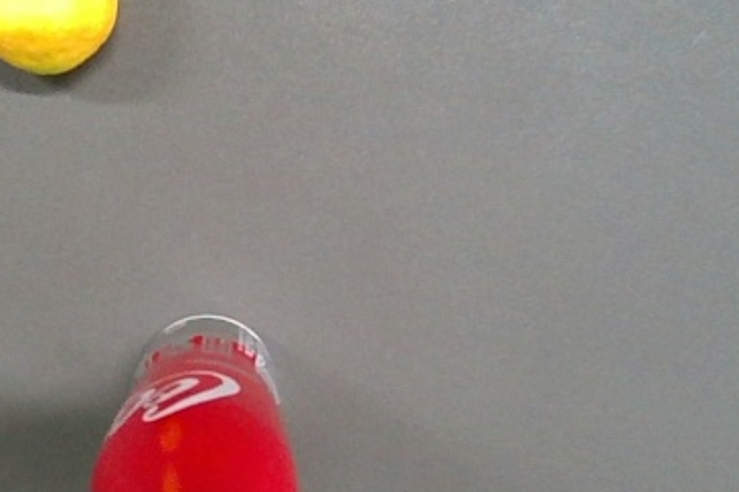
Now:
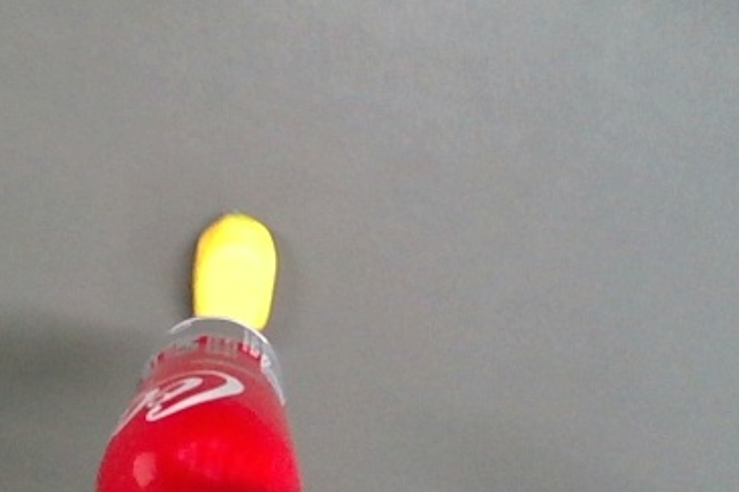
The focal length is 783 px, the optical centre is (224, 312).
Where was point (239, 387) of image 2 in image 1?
moved
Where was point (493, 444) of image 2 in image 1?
[598, 237]
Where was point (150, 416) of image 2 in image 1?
moved
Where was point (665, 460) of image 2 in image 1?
out of view
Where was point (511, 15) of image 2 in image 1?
out of view
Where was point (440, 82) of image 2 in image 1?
out of view
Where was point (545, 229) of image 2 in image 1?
out of view
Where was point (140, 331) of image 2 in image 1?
out of view
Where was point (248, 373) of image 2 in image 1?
moved
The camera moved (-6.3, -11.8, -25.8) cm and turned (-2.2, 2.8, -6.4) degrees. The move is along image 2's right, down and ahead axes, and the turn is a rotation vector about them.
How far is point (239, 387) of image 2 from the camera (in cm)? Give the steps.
Same point in image 1: it moved, so can't triangulate
Depth by eye ~ 19.6 cm
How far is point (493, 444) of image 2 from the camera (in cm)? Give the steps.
Same point in image 1: (598, 237)
Lens distortion: small
Without the rotation = (598, 237) rotated by (2.2, -2.8, 6.4) degrees = (561, 248)
Disparity in y = 248 - 444 = -196 px
Pixels from centre = 248 - 312 = -64 px
Depth = (focal length * move down - pixels from centre * move ahead) / disparity = (783 * (-11.8) - (-64) * (-25.8)) / (-196) = (-9239.4 - 1651.2) / (-196) = -10890.6 / (-196) = 55.6 cm
